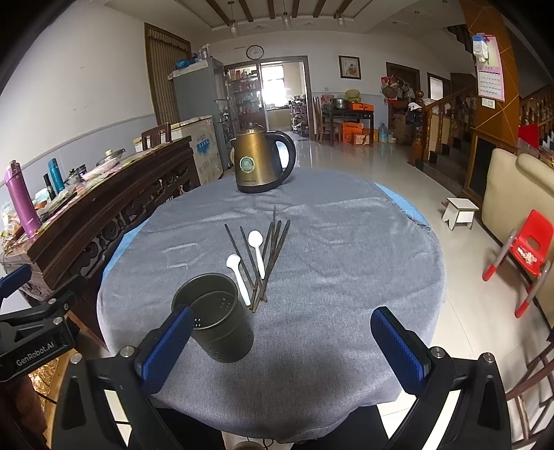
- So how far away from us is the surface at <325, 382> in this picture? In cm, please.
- The camera is 21.8 centimetres from the surface at <325, 382>.
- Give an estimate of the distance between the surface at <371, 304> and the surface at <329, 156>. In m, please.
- 3.160 metres or so.
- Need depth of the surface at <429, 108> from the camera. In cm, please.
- It's about 196.0 centimetres away.
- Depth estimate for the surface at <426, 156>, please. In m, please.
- 2.387 metres, roughly.
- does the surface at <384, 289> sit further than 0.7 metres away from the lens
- nope
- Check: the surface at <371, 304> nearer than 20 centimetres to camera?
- nope
